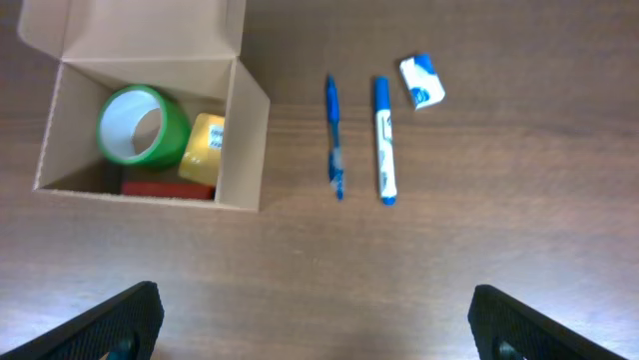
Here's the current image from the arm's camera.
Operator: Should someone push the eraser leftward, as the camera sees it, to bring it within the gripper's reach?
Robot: yes
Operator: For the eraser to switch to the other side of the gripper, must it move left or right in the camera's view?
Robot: left
